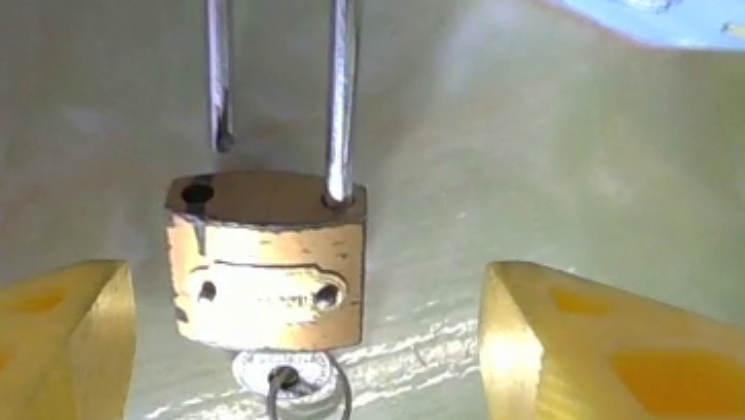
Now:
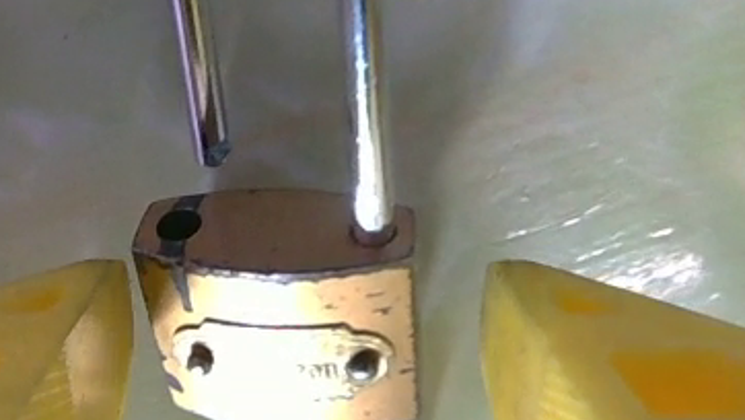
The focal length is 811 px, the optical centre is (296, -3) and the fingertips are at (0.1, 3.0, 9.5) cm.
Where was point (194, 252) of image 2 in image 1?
[211, 210]
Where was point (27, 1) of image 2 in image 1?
[86, 24]
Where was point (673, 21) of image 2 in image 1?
[557, 69]
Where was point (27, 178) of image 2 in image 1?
[75, 157]
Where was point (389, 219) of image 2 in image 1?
[351, 191]
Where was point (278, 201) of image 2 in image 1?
[270, 177]
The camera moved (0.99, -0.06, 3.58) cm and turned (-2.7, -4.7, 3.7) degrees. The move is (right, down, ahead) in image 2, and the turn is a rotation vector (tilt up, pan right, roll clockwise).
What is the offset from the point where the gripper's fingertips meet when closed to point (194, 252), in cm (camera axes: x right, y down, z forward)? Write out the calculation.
Match in image 1: (211, 210)
Lens distortion: small
With the camera's turn undone = (211, 210) rotated by (2.7, 4.7, -3.7) degrees = (291, 172)
Parallax in x = 291 - 194 = 97 px
Pixels from centre = 291 - 296 = -5 px
Depth = (focal length * move right - pixels from centre * move ahead) / parallax = (811 * 0.99 - (-5) * 3.58) / 97 = (802.89 - (-17.9)) / 97 = 820.79 / 97 = 8.5 cm
Right of the camera = (x - centre x) * depth / focal length = (194 - 296) * 8.5 / 811 = -1.1 cm
Down from the camera = (y - centre y) * depth / focal length = (252 - (-3)) * 8.5 / 811 = 2.7 cm
From the fingertips = (right, down, depth) - fingertips = (-1.1, 2.7, 8.5) - (0.1, 3.0, 9.5) = (-1.2, -0.3, -1.0) cm
Would closing now pinch that exact spot? yes
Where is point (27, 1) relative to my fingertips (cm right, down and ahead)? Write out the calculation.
Match in image 1: (86, 24)
Lens distortion: small
With the camera's turn undone = (86, 24) rotated by (2.7, 4.7, -3.7) degrees = (157, -3)
Parallax in x = 157 - 27 = 130 px
Pixels from centre = 157 - 296 = -139 px
Depth = (focal length * move right - pixels from centre * move ahead) / parallax = (811 * 0.99 - (-139) * 3.58) / 130 = (802.89 - (-497.62)) / 130 = 1300.51 / 130 = 10.0 cm
Right of the camera = (x - centre x) * depth / focal length = (27 - 296) * 10.0 / 811 = -3.3 cm
Down from the camera = (y - centre y) * depth / focal length = (1 - (-3)) * 10.0 / 811 = 0.0 cm
From the fingertips = (right, down, depth) - fingertips = (-3.3, 0.0, 10.0) - (0.1, 3.0, 9.5) = (-3.4, -3.0, 0.5) cm
Would closing now pinch that exact spot? no
